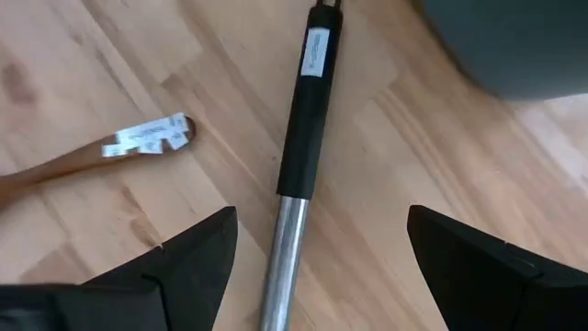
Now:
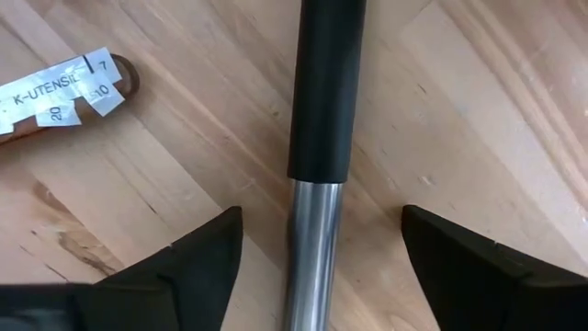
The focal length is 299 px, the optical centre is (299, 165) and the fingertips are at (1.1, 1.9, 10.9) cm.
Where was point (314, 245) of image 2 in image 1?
[289, 237]
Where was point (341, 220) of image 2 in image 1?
[307, 225]
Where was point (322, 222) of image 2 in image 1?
[295, 222]
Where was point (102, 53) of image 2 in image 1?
[179, 115]
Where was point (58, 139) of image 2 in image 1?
[145, 163]
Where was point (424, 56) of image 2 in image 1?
[366, 131]
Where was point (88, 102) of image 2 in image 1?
[169, 141]
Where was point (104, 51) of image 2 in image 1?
[181, 114]
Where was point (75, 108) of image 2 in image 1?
[161, 144]
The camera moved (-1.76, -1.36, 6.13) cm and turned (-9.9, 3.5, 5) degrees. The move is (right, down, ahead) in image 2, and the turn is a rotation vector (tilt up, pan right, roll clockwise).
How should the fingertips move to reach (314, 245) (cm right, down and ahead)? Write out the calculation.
Match in image 1: (289, 237)
Lens distortion: small
Without the rotation = (289, 237) rotated by (9.9, -3.5, -5) degrees = (275, 186)
Disparity in y = 186 - 245 = -59 px
Pixels from centre = 186 - 165 = 21 px
Depth = (focal length * move down - pixels from centre * move ahead) / disparity = (299 * (-1.36) - 21 * 6.13) / (-59) = (-406.64 - 128.73) / (-59) = -535.37 / (-59) = 9.1 cm
Right of the camera = (x - centre x) * depth / focal length = (314 - 299) * 9.1 / 299 = 0.5 cm
Down from the camera = (y - centre y) * depth / focal length = (245 - 165) * 9.1 / 299 = 2.4 cm
From the fingertips = (right, down, depth) - fingertips = (0.5, 2.4, 9.1) - (1.1, 1.9, 10.9) = (-0.6, 0.5, -1.8) cm
Would closing now pinch that exact spot? yes
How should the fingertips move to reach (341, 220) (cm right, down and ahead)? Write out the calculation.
Match in image 1: (307, 225)
Lens distortion: small
Without the rotation = (307, 225) rotated by (9.9, -3.5, -5) degrees = (292, 172)
Disparity in x = 292 - 341 = -49 px
Pixels from centre = 292 - 299 = -7 px
Depth = (focal length * move right - pixels from centre * move ahead) / disparity = (299 * (-1.76) - (-7) * 6.13) / (-49) = (-526.24 - (-42.91)) / (-49) = -483.33 / (-49) = 9.9 cm
Right of the camera = (x - centre x) * depth / focal length = (341 - 299) * 9.9 / 299 = 1.4 cm
Down from the camera = (y - centre y) * depth / focal length = (220 - 165) * 9.9 / 299 = 1.8 cm
From the fingertips = (right, down, depth) - fingertips = (1.4, 1.8, 9.9) - (1.1, 1.9, 10.9) = (0.3, -0.1, -1.0) cm
Would closing now pinch that exact spot? yes
